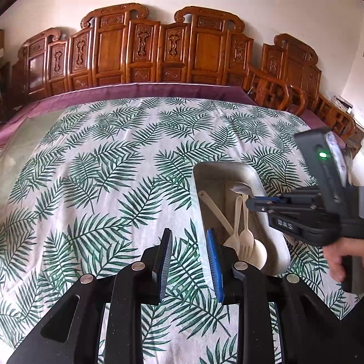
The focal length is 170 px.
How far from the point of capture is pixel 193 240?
263 mm

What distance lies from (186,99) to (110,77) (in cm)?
82.7

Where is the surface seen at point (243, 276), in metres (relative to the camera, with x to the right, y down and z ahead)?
(0.028, 0.044, 0.067)

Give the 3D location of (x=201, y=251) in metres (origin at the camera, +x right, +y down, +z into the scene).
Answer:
(0.030, 0.106, 0.246)

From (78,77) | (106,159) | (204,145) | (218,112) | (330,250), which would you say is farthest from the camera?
(78,77)

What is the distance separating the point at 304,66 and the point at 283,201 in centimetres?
165.5

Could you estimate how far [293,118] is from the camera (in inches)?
26.42

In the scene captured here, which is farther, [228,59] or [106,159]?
[228,59]

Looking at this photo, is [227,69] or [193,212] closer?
[193,212]

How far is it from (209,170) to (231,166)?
4.2 centimetres

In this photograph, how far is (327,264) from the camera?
23.1cm

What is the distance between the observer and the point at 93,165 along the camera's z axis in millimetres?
352

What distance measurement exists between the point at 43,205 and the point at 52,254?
11.3 cm

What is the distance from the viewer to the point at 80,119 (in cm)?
48.6

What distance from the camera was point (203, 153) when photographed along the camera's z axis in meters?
0.405

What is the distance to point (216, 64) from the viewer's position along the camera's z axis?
3.447ft

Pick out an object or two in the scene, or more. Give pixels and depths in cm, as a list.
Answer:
- cream spoon (259, 253): 22.5 cm
- metal tray (218, 166): 31.4 cm
- steel spoon (242, 188): 32.6 cm
- cream fork (246, 238): 24.2 cm
- leaf-print tablecloth (101, 173): 33.7 cm

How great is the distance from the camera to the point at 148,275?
7.7cm
